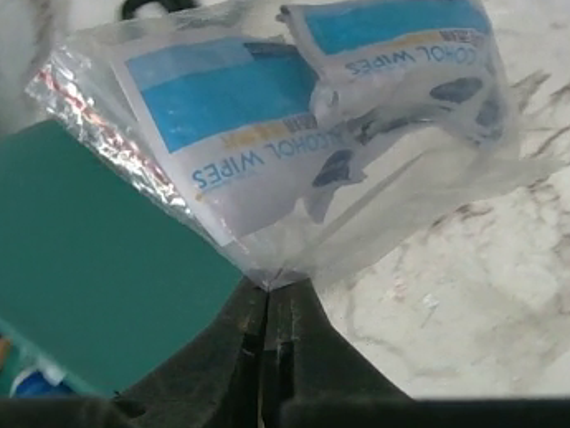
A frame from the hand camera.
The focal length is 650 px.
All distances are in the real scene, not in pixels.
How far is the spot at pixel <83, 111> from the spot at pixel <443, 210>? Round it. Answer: 0.20 m.
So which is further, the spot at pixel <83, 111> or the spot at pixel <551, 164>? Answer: The spot at pixel <551, 164>.
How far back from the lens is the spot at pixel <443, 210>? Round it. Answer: 0.29 m.
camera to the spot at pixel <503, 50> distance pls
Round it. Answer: 0.25 m.
